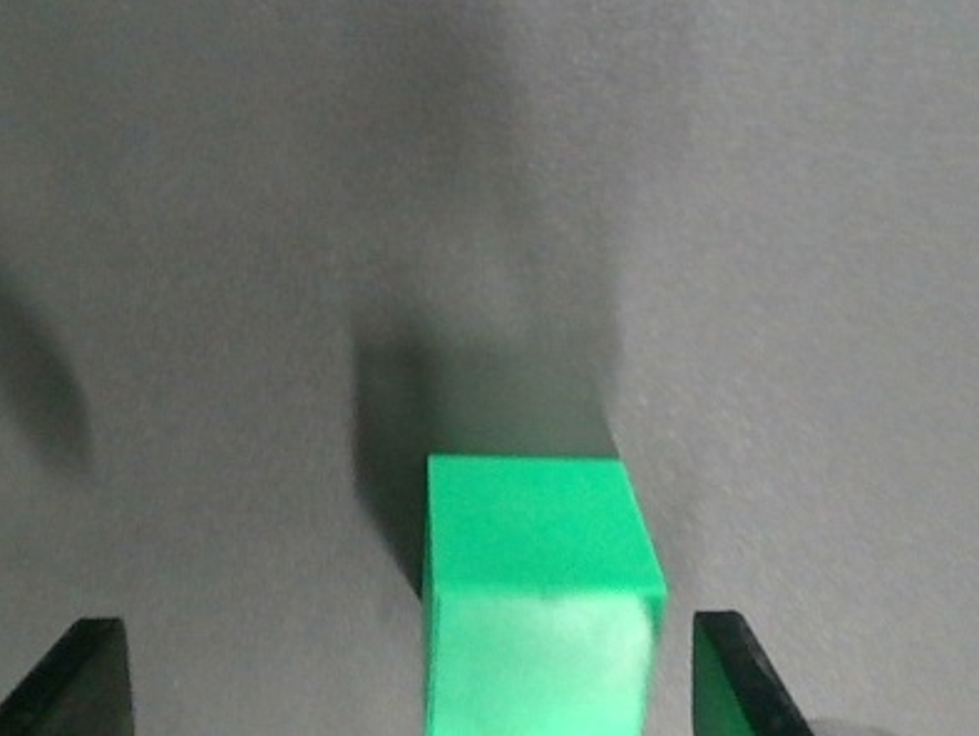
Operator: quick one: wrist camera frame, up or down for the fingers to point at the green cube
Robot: up
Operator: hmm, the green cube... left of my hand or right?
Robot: right
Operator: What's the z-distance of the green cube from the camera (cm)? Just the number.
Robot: 14.1
